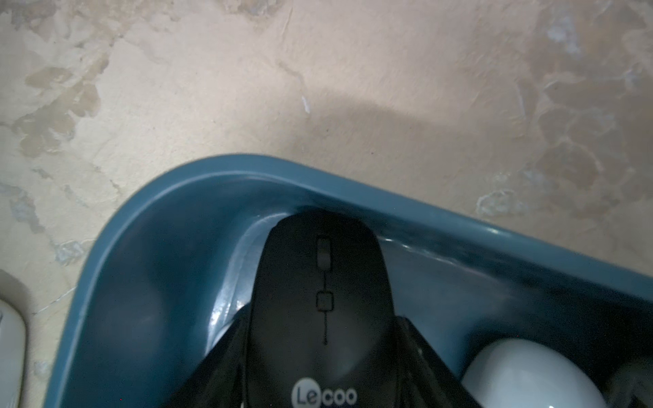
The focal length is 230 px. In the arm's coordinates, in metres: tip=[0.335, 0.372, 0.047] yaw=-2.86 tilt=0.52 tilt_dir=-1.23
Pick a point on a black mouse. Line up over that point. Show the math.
Black mouse: pixel (318, 269)
Where the gripper would land: (324, 332)
Offset right in the image ~ -0.002 m
Offset up in the image ~ 0.027 m
Image right, in the arm's axes = (cos(yaw), sin(yaw)) = (cos(-2.86), sin(-2.86)) = (-0.961, -0.278)
Image up, in the arm's axes = (-sin(yaw), cos(yaw)) = (0.278, -0.961)
Move = offset right * image right + offset up * image up = -0.002 * (-0.961, -0.278) + 0.027 * (0.278, -0.961) = (0.009, -0.025) m
New position = tip + move = (0.335, 0.372) + (0.009, -0.025) = (0.344, 0.347) m
Distance to move = sqrt(0.009**2 + (-0.025)**2) = 0.027 m
Lined up already (within 0.02 m)? 0.027 >= 0.02, so no
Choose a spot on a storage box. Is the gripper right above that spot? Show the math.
Storage box: pixel (141, 247)
Where the gripper would land: (324, 332)
Offset right in the image ~ -0.061 m
Offset up in the image ~ 0.034 m
Image right, in the arm's axes = (cos(yaw), sin(yaw)) = (cos(-2.86), sin(-2.86)) = (-0.961, -0.278)
Image up, in the arm's axes = (-sin(yaw), cos(yaw)) = (0.278, -0.961)
Move = offset right * image right + offset up * image up = -0.061 * (-0.961, -0.278) + 0.034 * (0.278, -0.961) = (0.068, -0.016) m
New position = tip + move = (0.335, 0.372) + (0.068, -0.016) = (0.403, 0.356) m
Distance to move = sqrt(0.068**2 + (-0.016)**2) = 0.070 m
Lined up (within 0.02 m)? 0.070 >= 0.02, so no
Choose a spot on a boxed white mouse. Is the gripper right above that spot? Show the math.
Boxed white mouse: pixel (523, 371)
Where the gripper would land: (324, 332)
Offset right in the image ~ 0.088 m
Offset up in the image ~ -0.018 m
Image right, in the arm's axes = (cos(yaw), sin(yaw)) = (cos(-2.86), sin(-2.86)) = (-0.961, -0.278)
Image up, in the arm's axes = (-sin(yaw), cos(yaw)) = (0.278, -0.961)
Move = offset right * image right + offset up * image up = 0.088 * (-0.961, -0.278) + (-0.018) * (0.278, -0.961) = (-0.090, -0.007) m
New position = tip + move = (0.335, 0.372) + (-0.090, -0.007) = (0.245, 0.365) m
Distance to move = sqrt((-0.090)**2 + (-0.007)**2) = 0.090 m
Lined up (within 0.02 m)? 0.090 >= 0.02, so no
